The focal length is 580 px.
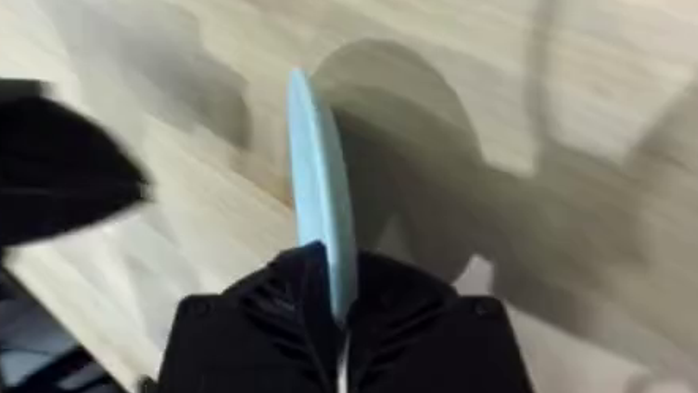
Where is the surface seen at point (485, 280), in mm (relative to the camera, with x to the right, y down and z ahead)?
(53, 32, 223)

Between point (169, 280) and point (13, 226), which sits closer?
point (13, 226)

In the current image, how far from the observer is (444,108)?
204 mm

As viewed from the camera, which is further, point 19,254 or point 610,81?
point 19,254

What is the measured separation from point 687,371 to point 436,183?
0.338 feet

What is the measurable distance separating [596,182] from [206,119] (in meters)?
0.196

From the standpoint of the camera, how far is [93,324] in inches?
22.14

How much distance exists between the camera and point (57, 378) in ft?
6.531

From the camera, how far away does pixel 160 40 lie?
299mm

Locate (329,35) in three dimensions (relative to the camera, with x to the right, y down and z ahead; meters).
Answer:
(-0.008, -0.062, 0.225)

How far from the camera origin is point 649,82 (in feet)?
0.521

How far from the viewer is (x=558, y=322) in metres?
0.210

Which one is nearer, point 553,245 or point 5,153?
point 553,245

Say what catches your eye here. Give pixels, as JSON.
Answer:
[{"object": "plate", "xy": [316, 158]}]

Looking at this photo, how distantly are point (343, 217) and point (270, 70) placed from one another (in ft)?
0.355

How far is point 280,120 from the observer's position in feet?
0.862

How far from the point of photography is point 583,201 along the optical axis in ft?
0.606

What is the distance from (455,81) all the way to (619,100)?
0.172 feet
